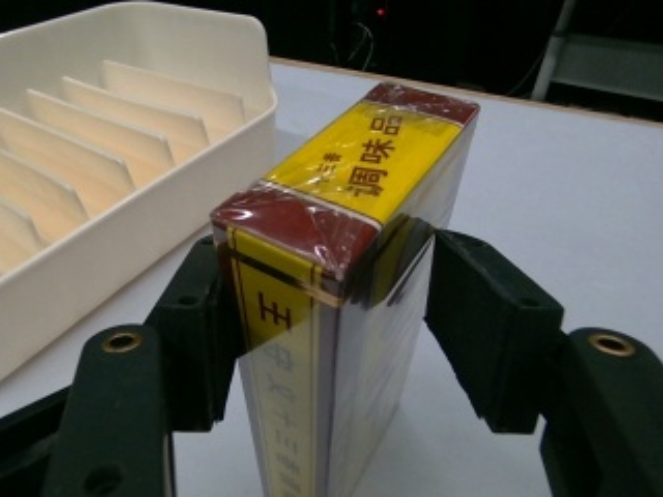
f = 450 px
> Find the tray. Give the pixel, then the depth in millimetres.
<15, 301>, 159 millimetres
